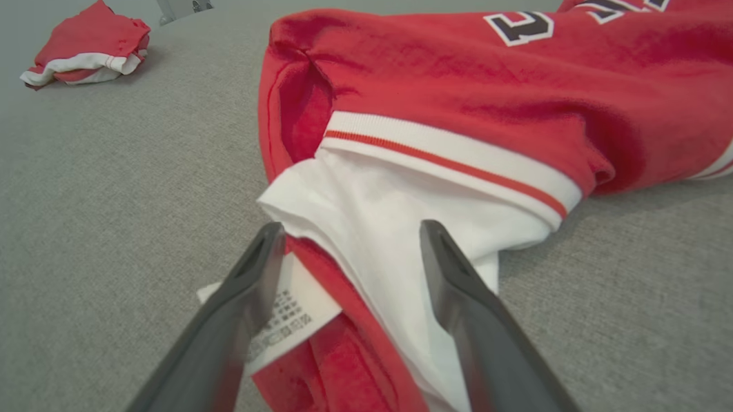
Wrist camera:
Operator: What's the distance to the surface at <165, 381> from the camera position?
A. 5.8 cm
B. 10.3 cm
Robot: A.
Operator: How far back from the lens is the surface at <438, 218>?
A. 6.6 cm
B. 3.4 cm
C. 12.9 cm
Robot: C.
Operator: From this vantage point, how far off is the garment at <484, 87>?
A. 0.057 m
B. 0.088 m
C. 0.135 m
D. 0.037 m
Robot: C.
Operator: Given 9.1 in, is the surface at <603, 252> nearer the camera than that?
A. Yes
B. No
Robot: A.
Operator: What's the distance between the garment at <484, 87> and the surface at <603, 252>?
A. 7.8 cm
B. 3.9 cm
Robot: A.
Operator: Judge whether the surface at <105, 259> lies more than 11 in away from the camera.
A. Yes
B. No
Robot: B.
